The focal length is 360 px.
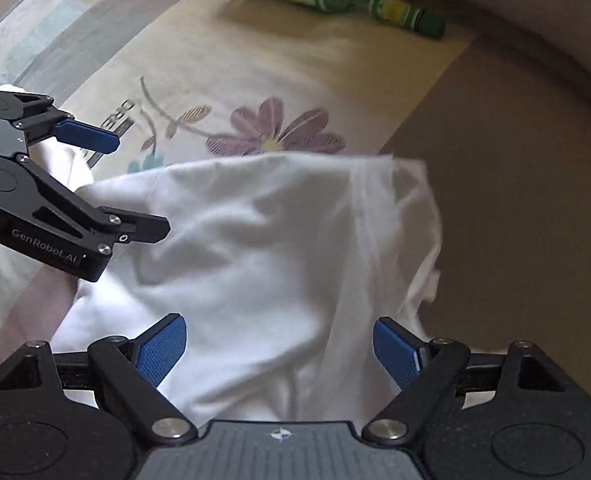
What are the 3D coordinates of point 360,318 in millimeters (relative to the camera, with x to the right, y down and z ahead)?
(35, 42, 192)

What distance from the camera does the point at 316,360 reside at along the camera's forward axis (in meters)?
0.202

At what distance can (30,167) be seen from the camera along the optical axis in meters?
0.151

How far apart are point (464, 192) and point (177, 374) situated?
0.216 m

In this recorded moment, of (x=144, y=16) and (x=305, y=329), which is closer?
(x=305, y=329)

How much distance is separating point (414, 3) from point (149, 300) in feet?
1.114

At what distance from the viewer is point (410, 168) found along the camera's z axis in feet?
0.642

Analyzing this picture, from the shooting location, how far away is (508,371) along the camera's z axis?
0.071m

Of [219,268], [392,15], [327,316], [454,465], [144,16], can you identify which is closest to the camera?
[454,465]

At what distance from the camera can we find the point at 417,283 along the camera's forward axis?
182 mm

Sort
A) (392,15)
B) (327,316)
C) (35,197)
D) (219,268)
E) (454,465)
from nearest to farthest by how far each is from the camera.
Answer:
1. (454,465)
2. (35,197)
3. (327,316)
4. (219,268)
5. (392,15)

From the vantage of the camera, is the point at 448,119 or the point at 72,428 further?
the point at 448,119

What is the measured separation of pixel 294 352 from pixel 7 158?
19.1 centimetres

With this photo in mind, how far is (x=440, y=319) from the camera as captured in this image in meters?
0.196

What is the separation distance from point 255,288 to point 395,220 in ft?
0.316

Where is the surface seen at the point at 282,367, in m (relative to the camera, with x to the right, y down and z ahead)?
(-0.007, 0.073, 0.204)

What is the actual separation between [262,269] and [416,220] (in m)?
0.100

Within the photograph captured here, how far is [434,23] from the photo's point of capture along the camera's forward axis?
0.264 meters

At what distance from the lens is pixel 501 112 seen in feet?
0.768

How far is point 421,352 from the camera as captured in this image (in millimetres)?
95

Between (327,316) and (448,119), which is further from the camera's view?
(448,119)

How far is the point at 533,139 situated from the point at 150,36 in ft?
1.347

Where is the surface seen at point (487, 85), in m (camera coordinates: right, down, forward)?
(0.153, -0.121, 0.245)
